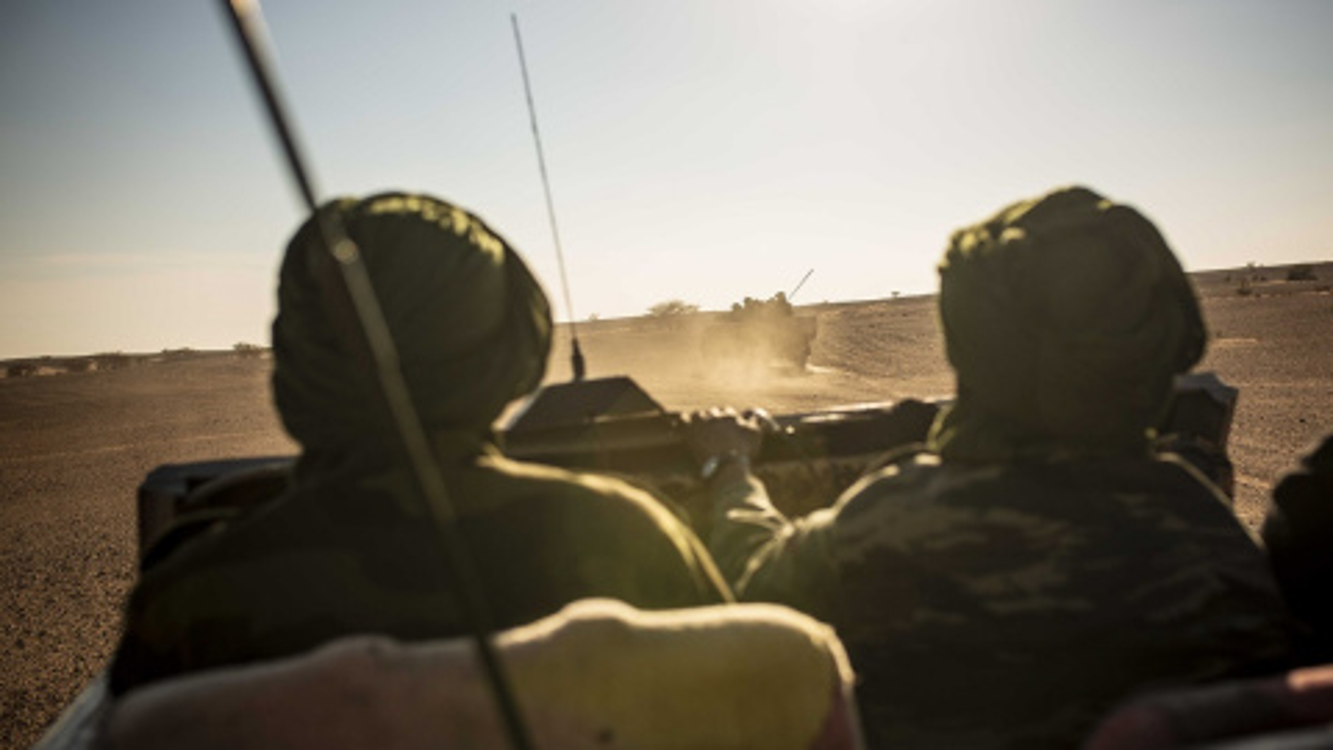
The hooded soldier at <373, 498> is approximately 0.56 m in width.
